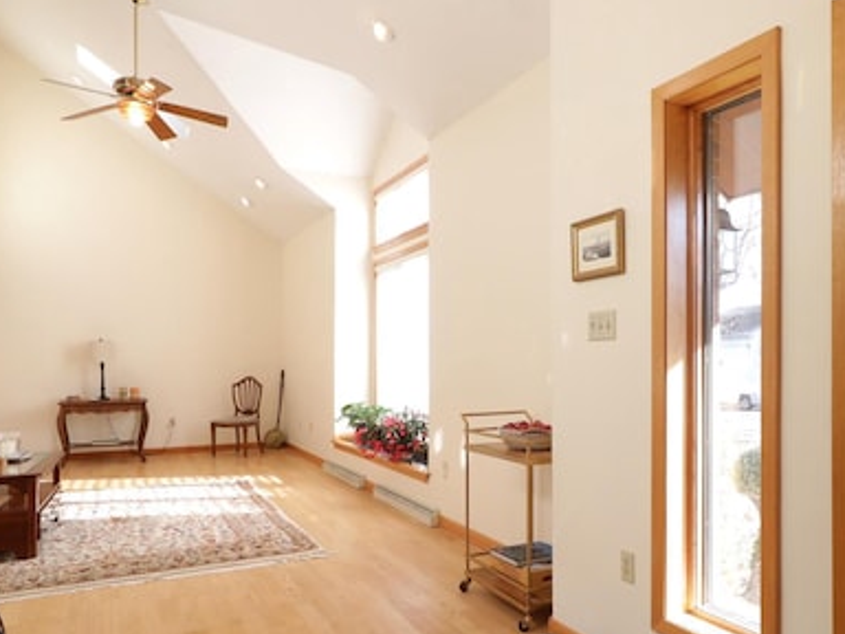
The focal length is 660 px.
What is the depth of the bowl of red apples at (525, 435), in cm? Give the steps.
Opposite edges: (499, 435), (552, 435)
Actual size: about 24.7 cm
Apparent size = 552 - 499 = 53 px
Distance from the camera = focal length * actual size / apparent size = 660 * 24.7 / 53 = 307.6 cm
